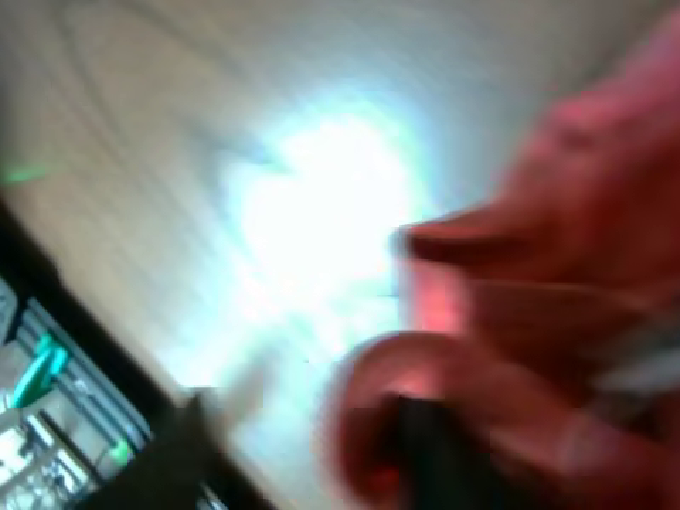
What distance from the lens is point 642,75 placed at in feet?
0.459

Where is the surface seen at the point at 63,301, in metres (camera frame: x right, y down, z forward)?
(-0.189, 0.031, 0.299)

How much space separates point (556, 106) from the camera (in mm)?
158

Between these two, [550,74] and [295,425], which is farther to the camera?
[295,425]

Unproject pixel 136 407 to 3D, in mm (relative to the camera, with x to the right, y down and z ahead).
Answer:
(-132, 99, 288)

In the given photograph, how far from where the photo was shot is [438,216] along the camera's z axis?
186mm

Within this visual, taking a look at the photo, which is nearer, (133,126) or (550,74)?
(550,74)

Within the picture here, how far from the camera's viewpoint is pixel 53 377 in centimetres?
31.1

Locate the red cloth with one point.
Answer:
(592, 213)

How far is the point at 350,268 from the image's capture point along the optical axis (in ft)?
0.689

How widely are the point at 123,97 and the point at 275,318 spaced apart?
0.137 meters

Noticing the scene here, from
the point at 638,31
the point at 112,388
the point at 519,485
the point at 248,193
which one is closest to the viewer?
the point at 519,485

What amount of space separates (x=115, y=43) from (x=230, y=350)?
171 millimetres

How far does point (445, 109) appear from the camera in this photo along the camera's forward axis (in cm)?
17.1

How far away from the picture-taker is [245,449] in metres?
0.283

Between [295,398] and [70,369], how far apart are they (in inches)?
6.56

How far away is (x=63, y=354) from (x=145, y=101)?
7.21 inches

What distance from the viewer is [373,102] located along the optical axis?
0.591ft
